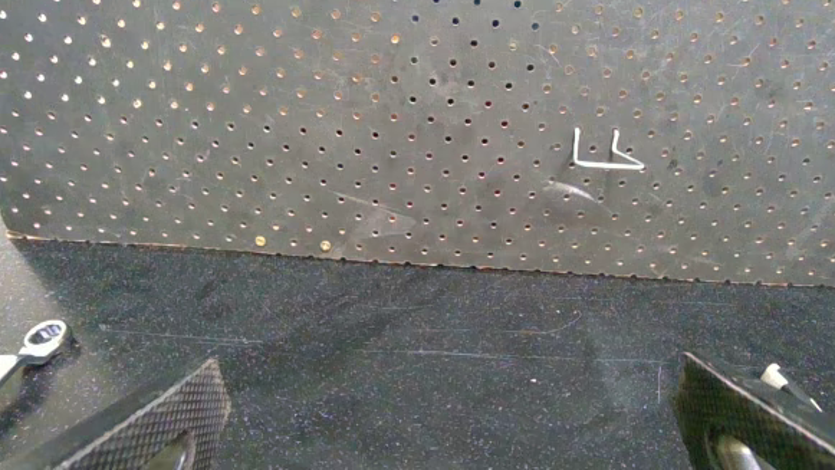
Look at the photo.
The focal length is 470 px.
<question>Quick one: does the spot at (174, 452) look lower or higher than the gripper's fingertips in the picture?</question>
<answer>Lower</answer>
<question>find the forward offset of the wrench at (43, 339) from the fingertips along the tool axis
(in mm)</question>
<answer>135 mm</answer>
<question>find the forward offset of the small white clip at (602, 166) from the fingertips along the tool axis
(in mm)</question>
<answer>244 mm</answer>
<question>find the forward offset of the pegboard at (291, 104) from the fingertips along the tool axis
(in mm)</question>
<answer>248 mm</answer>
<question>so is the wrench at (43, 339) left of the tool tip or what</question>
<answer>Yes</answer>
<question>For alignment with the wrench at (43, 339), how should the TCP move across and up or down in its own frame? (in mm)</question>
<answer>256 mm left, then 125 mm down</answer>
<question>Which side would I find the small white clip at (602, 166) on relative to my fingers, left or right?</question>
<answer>Right</answer>
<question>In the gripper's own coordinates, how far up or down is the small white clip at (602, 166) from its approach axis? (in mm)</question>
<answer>43 mm down</answer>
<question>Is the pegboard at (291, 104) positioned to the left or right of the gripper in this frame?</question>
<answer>Left</answer>
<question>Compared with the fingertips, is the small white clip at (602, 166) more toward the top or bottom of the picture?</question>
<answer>Top</answer>
